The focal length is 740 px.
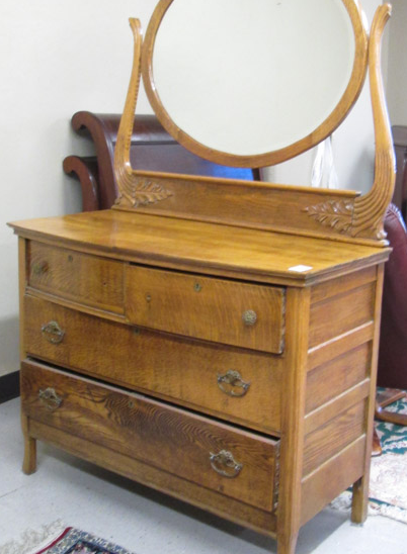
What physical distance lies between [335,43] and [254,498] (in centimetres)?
128

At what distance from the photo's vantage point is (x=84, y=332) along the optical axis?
225cm

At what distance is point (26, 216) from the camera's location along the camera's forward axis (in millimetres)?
3100

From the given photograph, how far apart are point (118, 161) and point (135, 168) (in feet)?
1.50

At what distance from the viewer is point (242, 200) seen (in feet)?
7.47

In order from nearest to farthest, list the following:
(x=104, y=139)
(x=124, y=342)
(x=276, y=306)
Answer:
(x=276, y=306) → (x=124, y=342) → (x=104, y=139)

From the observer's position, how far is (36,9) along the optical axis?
2977 mm

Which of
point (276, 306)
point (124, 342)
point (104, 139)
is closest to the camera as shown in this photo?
point (276, 306)

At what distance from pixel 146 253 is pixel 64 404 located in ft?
2.19

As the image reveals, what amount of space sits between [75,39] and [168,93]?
2.91 feet

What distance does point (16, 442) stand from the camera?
2.75 m

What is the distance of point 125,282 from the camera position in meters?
2.08

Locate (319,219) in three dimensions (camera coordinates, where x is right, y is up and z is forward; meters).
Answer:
(0.33, 0.16, 2.11)

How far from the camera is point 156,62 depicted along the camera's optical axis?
2.49m

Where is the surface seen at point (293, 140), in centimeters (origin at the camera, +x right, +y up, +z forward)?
(27, 41, 220)

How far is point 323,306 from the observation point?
6.10 feet

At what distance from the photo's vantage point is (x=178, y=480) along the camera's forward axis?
82.9 inches

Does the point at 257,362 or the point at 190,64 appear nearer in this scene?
the point at 257,362

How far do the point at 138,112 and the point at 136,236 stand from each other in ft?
4.68

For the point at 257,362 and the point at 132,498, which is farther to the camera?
the point at 132,498

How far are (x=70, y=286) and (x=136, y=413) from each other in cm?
44

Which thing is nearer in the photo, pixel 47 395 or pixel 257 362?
pixel 257 362

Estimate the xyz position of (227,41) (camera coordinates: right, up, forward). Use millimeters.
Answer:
(76, 754, 2352)
